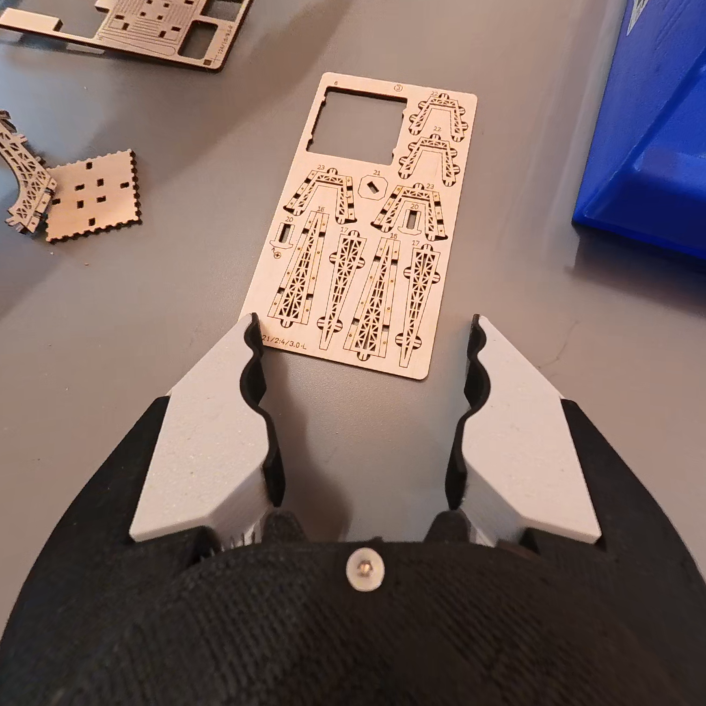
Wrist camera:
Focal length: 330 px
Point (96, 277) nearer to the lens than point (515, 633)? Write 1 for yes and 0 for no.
0
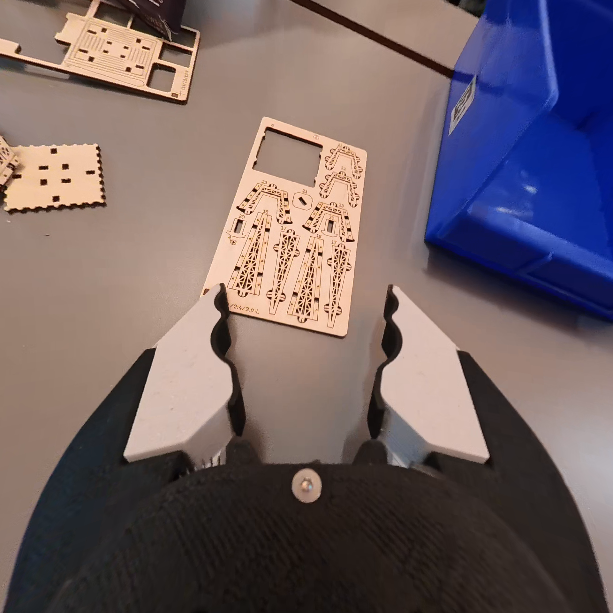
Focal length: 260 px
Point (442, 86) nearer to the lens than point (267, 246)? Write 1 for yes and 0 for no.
0
